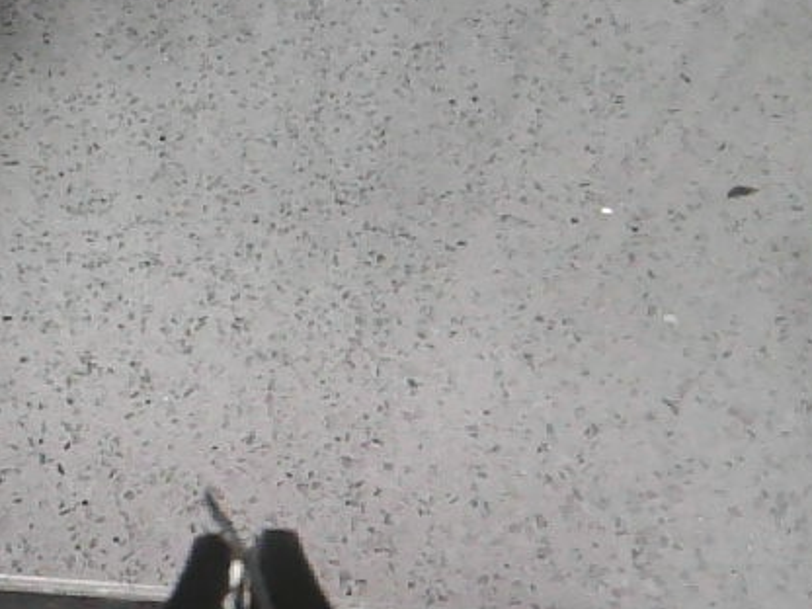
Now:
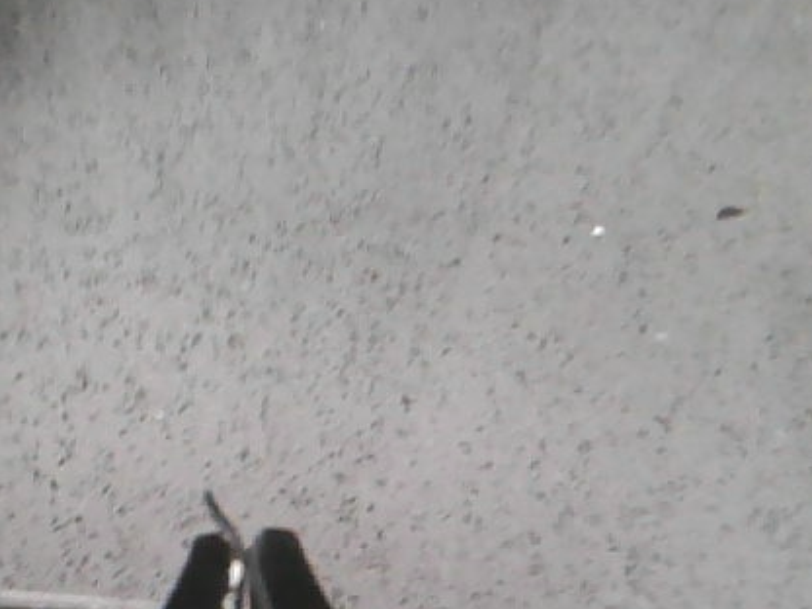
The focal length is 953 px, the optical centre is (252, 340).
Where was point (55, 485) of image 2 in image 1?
[61, 469]
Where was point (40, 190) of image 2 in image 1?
[41, 172]
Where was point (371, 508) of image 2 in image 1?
[378, 492]
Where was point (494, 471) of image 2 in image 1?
[502, 454]
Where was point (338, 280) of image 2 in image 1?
[344, 262]
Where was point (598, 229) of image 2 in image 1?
[606, 209]
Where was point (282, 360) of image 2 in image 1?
[287, 343]
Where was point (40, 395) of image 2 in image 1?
[44, 379]
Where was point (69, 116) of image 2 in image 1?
[70, 96]
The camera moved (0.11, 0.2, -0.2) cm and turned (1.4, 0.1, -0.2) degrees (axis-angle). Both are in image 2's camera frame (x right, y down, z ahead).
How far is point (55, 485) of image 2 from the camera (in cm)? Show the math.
Same point in image 1: (61, 469)
Lens distortion: small
Corrected for the turn = (61, 469) rotated by (-1.4, -0.1, 0.2) degrees = (58, 492)
Parallax in y = 492 - 485 = 7 px, too small to triangulate
Estimated depth ≈ 25.5 cm
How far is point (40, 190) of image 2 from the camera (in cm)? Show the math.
Same point in image 1: (41, 172)
Lens distortion: small
Corrected for the turn = (41, 172) rotated by (-1.4, -0.1, 0.2) degrees = (41, 195)
Parallax in y = 195 - 190 = 5 px, too small to triangulate
Estimated depth ≈ 30.2 cm
